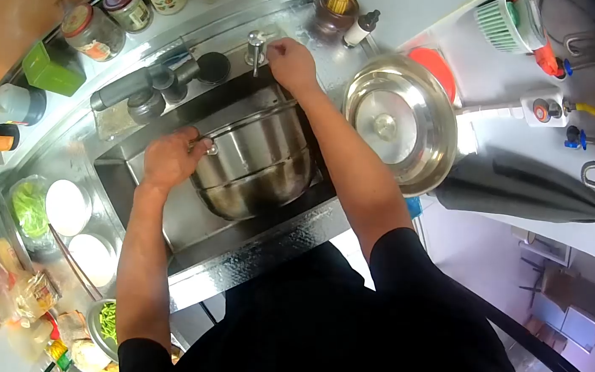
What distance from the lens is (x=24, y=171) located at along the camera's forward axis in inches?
18.41

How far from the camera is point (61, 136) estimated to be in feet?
1.540

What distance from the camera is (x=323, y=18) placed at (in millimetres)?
526

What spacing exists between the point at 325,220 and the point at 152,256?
422 millimetres

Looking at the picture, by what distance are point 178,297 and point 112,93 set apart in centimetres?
53.4

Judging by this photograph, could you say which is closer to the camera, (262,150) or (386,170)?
(386,170)

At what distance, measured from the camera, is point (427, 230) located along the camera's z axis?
162.7cm

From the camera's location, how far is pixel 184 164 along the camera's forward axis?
1.272 feet

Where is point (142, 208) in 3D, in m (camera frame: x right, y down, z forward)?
(-0.225, 0.031, 0.330)

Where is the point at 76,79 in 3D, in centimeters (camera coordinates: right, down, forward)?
(-44.4, -24.1, 36.0)

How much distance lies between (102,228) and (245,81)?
0.579m

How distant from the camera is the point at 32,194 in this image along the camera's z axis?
371 mm

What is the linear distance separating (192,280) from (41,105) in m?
0.583

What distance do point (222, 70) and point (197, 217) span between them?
0.443 meters

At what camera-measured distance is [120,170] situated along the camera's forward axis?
64.1 centimetres

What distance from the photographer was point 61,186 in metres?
0.416

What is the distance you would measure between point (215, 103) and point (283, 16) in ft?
1.083

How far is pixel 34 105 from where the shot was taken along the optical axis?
12.81 inches

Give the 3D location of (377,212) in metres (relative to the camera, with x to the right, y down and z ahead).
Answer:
(0.111, 0.034, 0.345)

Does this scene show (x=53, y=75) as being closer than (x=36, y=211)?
Yes
